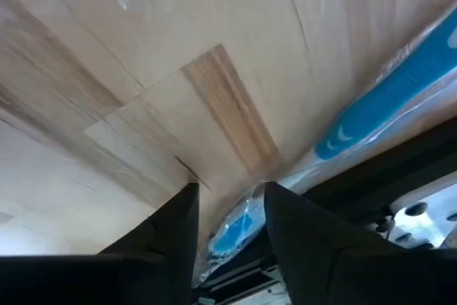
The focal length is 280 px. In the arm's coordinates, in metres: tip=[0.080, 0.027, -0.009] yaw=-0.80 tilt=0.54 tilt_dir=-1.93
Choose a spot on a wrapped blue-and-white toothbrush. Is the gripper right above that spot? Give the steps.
Wrapped blue-and-white toothbrush: pixel (239, 230)
Where the gripper would land: (231, 183)
Offset right in the image ~ 0.003 m
Offset up in the image ~ -0.026 m
Image right, in the arm's axes = (cos(yaw), sin(yaw)) = (cos(-0.80), sin(-0.80)) = (0.697, -0.717)
Image up, in the arm's axes = (-sin(yaw), cos(yaw)) = (0.717, 0.697)
Move = offset right * image right + offset up * image up = 0.003 * (0.697, -0.717) + (-0.026) * (0.717, 0.697) = (-0.017, -0.020) m
Target = tip + move = (0.080, 0.027) + (-0.017, -0.020) = (0.063, 0.007) m
Distance to move = sqrt((-0.017)**2 + (-0.020)**2) = 0.026 m
Lined up (within 0.02 m)? 0.026 >= 0.02, so no
